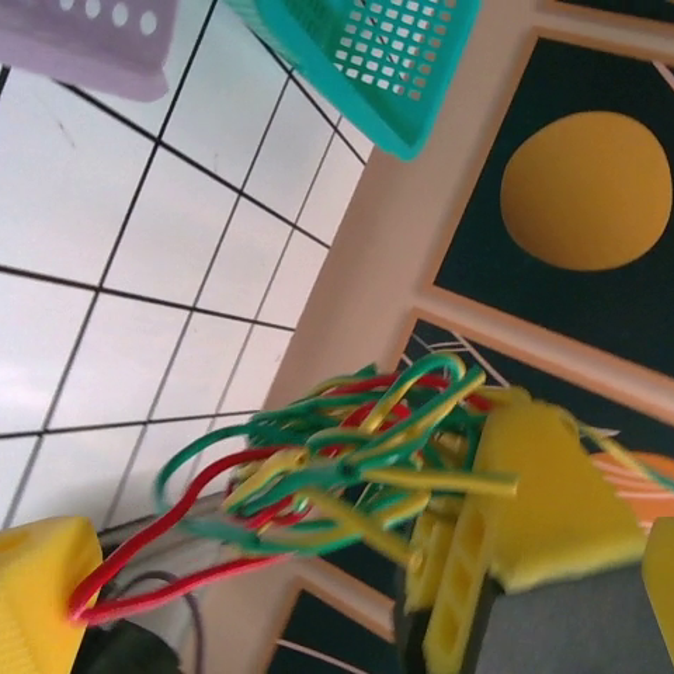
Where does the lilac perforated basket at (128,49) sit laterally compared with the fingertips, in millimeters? It comes to 99 mm to the left.
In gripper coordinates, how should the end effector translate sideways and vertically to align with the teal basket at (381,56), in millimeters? Move the gripper 10 mm to the right and 79 mm up.
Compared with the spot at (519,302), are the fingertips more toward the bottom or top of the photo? The fingertips are closer to the bottom edge than the spot at (519,302).
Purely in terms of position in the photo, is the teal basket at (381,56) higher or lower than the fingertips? The teal basket at (381,56) is higher in the photo.
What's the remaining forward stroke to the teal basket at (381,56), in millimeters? 430 mm more.
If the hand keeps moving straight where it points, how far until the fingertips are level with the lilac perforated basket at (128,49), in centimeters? I'd say 18.7 cm.
